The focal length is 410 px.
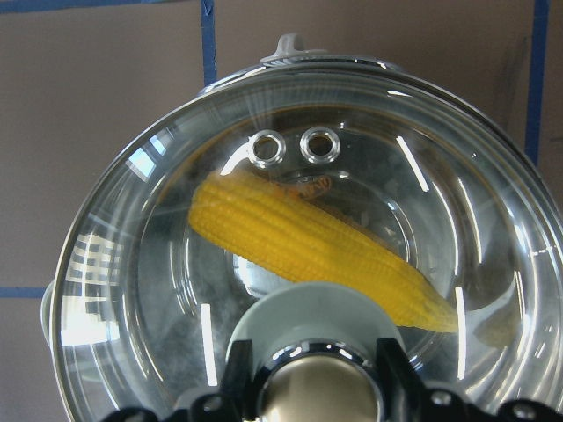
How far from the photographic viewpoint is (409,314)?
238 millimetres

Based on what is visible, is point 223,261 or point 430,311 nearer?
point 430,311

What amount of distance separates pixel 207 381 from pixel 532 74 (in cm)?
31.2

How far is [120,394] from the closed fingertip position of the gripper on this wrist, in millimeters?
120

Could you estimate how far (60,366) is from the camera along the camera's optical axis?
0.20m

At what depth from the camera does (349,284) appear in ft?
0.76

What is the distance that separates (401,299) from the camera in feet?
0.77

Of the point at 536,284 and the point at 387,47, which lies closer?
the point at 536,284

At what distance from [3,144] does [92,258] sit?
203 millimetres

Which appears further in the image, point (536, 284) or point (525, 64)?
point (525, 64)

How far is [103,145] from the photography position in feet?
1.08

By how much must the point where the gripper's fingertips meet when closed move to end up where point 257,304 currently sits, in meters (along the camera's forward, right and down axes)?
(0.004, -0.023, -0.021)

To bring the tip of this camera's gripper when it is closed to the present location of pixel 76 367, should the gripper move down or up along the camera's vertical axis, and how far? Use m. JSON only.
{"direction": "down", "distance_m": 0.022}

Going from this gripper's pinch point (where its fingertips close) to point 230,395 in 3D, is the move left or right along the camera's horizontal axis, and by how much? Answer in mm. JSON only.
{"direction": "left", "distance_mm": 27}

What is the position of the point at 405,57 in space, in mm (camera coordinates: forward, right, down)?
(299, 88, -111)

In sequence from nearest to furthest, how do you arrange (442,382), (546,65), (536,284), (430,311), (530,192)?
1. (530,192)
2. (536,284)
3. (430,311)
4. (442,382)
5. (546,65)

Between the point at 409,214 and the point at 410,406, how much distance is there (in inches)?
6.63

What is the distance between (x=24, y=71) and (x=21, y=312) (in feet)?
0.69

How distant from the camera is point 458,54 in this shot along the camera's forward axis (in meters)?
0.29

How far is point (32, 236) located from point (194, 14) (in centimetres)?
23.1

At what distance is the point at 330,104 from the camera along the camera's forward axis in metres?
0.20

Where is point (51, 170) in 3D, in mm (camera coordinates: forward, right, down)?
(337, -196, -32)

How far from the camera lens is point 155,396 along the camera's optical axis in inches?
9.09

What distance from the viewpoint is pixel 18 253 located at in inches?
13.91

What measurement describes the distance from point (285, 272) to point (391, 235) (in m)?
0.08

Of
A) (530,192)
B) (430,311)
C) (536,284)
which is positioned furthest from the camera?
(430,311)

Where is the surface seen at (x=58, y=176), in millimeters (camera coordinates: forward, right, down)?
(338, -190, -27)
